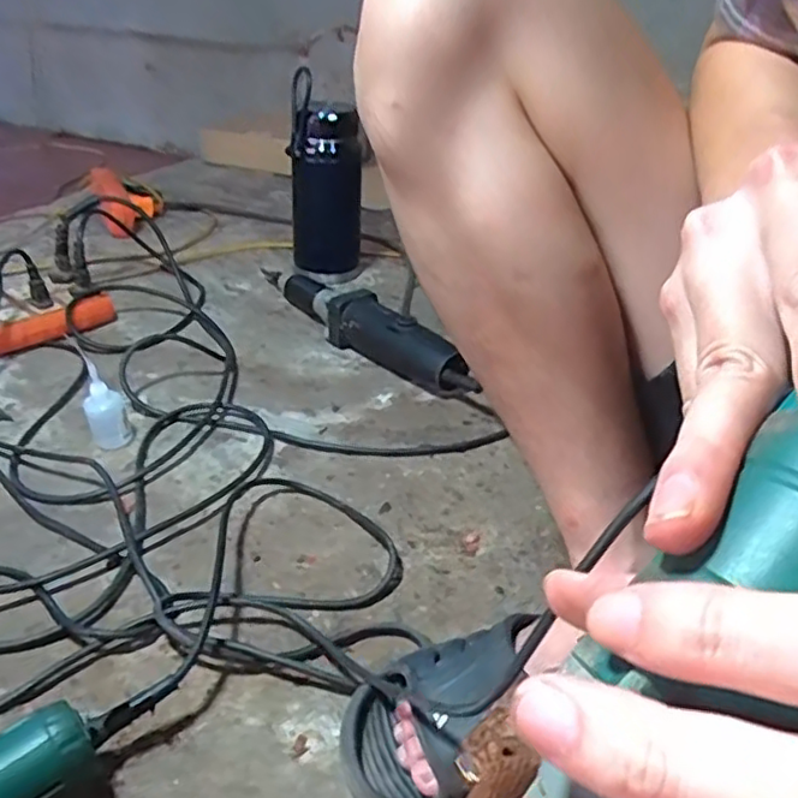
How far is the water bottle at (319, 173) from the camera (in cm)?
101.8
